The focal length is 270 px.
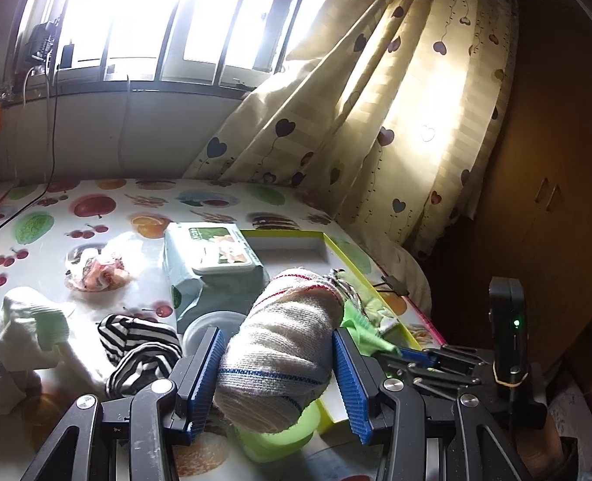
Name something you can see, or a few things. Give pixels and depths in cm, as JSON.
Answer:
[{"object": "rolled towel", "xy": [280, 344], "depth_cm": 10.1}]

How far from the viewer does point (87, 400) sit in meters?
0.053

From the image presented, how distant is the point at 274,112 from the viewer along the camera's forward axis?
540 millimetres

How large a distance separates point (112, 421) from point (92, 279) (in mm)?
248

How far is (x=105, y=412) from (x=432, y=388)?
7.96 inches

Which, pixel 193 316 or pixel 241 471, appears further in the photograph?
pixel 193 316

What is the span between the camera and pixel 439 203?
35.12 inches

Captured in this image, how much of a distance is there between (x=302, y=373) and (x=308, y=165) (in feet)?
2.115

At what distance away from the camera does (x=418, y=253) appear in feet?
3.322

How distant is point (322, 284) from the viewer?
126mm

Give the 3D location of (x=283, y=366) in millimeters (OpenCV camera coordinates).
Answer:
(-4, 47, 93)

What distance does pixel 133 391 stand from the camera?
14.2 centimetres

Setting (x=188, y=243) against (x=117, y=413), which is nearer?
(x=117, y=413)

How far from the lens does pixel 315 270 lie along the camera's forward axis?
40.2 cm

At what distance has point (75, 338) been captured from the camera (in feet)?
0.495

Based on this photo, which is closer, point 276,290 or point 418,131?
point 276,290

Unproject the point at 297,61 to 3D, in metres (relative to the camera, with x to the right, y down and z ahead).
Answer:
(0.014, -0.424, 0.530)

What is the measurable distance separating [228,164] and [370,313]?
0.472 metres
